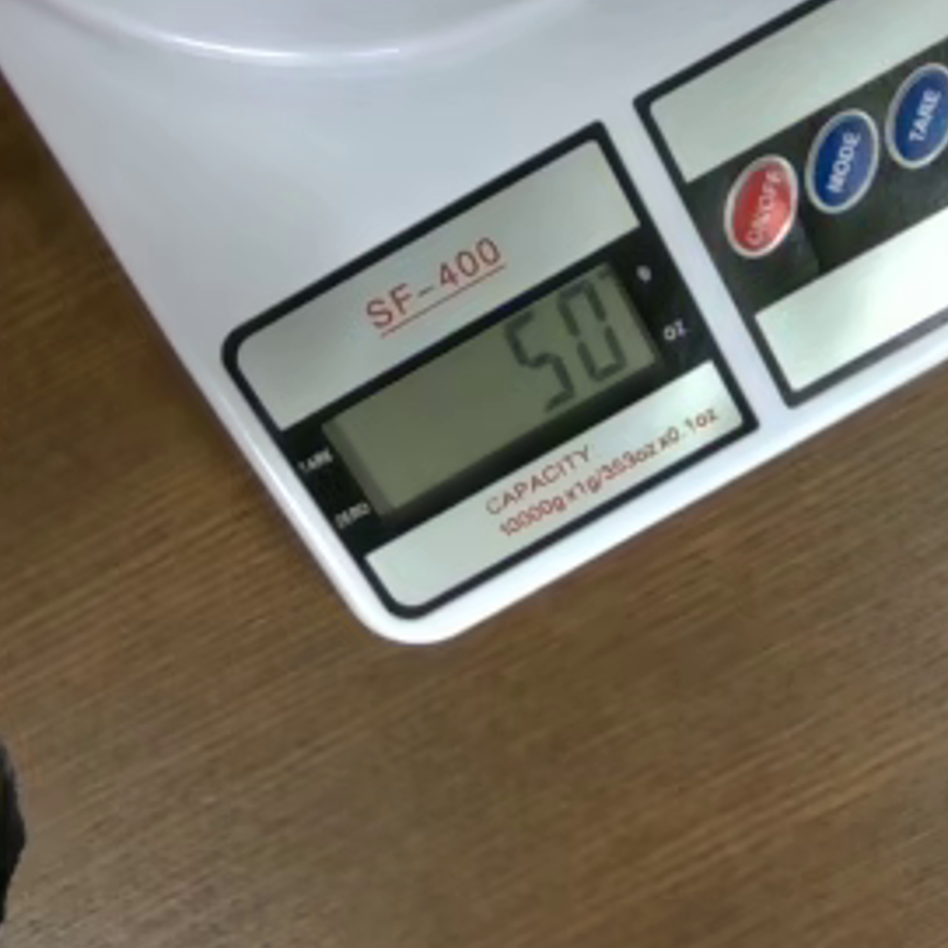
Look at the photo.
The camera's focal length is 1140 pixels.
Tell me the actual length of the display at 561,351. around 52 millimeters
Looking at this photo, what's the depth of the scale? around 172 millimeters
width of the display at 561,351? around 17 millimeters
